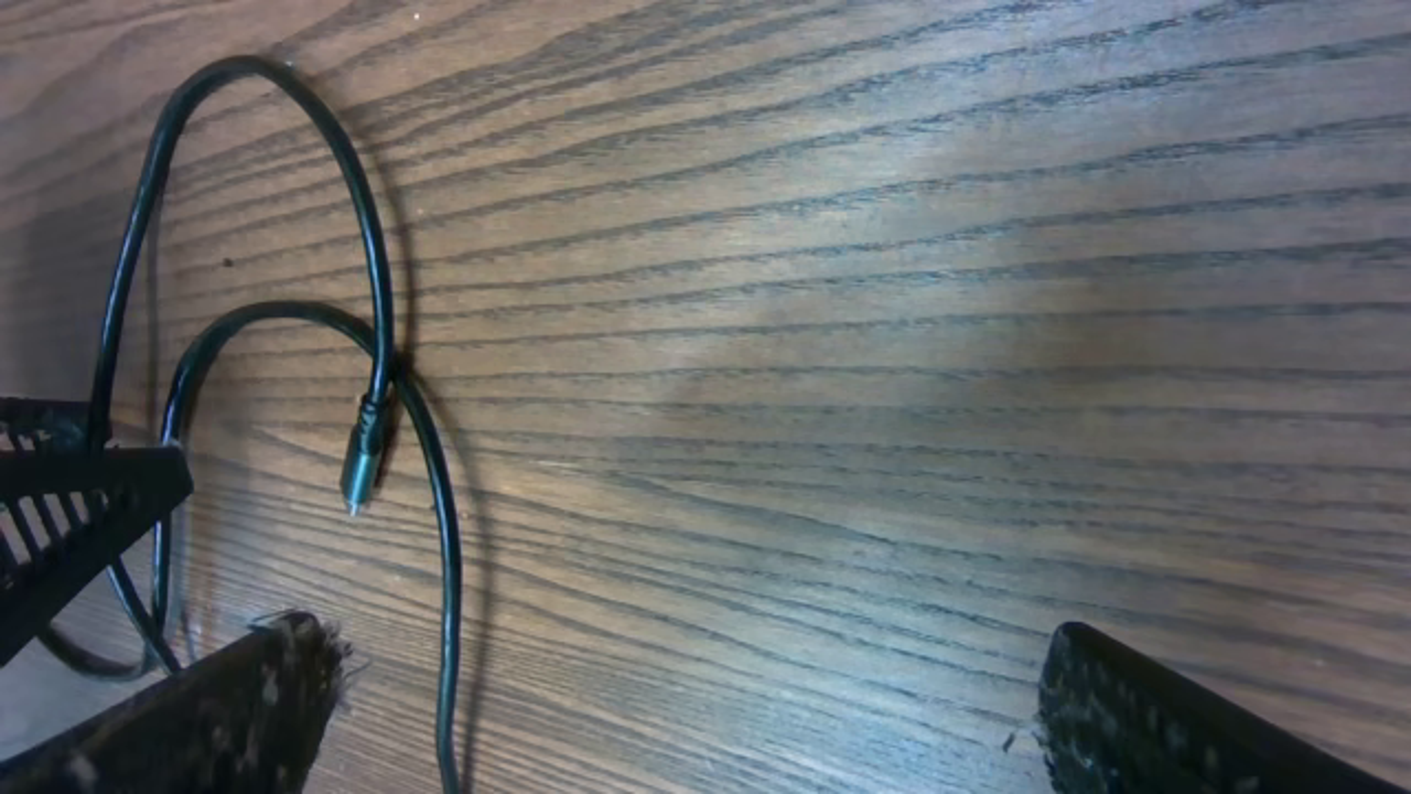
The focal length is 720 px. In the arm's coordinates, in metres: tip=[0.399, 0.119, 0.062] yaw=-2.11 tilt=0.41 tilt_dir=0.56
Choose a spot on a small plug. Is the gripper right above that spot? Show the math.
Small plug: at (369, 431)
Spot straight below the gripper: (816, 479)
Gap right in the image ≈ -0.125 m
Gap up in the image ≈ -0.003 m
Image right, in the arm's axes = (cos(yaw), sin(yaw)) = (cos(-2.11), sin(-2.11)) = (-0.513, -0.858)
Image up, in the arm's axes = (-sin(yaw), cos(yaw)) = (0.858, -0.513)
Move = gap right × image right + gap up × image up = -0.125 × (-0.513, -0.858) + (-0.003) × (0.858, -0.513) = (0.062, 0.109) m
Goal = tip + move = (0.399, 0.119) + (0.062, 0.109) = (0.461, 0.228) m
Length of the move = √(0.062² + 0.109²) = 0.125 m
Lined up (within 0.02 m)? 0.125 ≥ 0.02, so no
